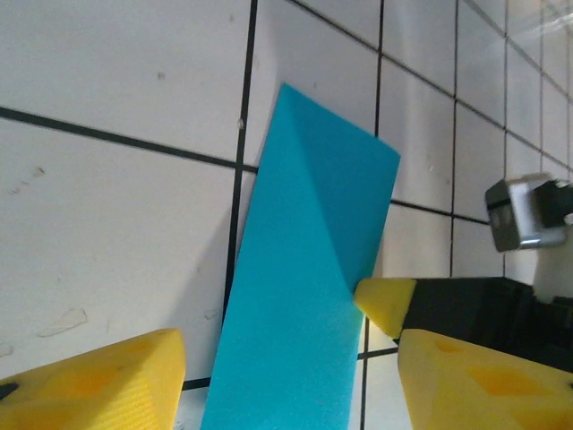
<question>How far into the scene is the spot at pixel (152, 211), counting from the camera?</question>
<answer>146 millimetres</answer>
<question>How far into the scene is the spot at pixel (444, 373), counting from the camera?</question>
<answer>69 millimetres</answer>
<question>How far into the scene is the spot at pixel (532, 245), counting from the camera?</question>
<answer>187 millimetres</answer>
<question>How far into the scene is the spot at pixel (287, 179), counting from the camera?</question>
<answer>188 millimetres</answer>
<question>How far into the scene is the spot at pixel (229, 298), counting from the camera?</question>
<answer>166 millimetres</answer>
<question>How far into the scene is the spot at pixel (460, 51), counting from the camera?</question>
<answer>307 millimetres</answer>
